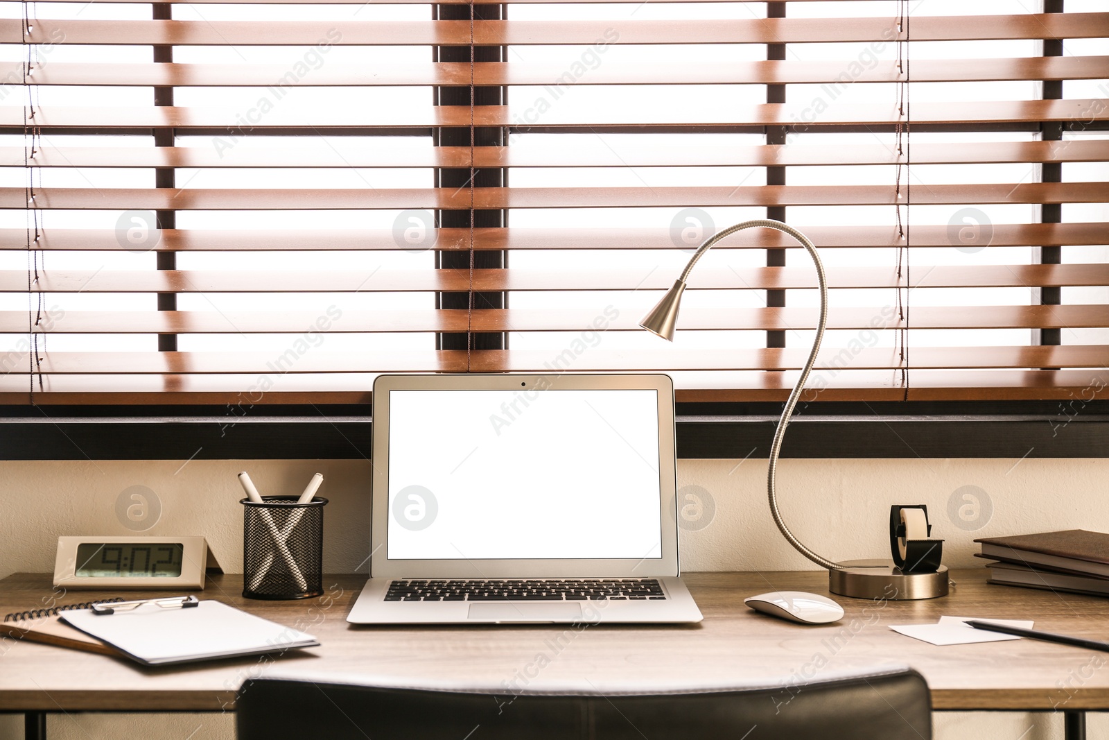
Operator: Grasp planning: width of the silver laptop at [524, 501]? Roughly is fine.
Robot: 324 mm
Operator: Could you estimate how far the desk lamp at [839, 571] is from the camera? Roughly is fine.
Robot: 1128 mm
Operator: From end to end, how long is the clipboard clip at [141, 601]? Roughly is fine.
Robot: 106 mm
Operator: The laptop keyboard at [525, 589] from the pen holder at [283, 548], distance? Roughly is fine.
Robot: 253 mm
Operator: how long is the laptop keyboard at [525, 589]
Roughly is fine.
Robot: 280 mm
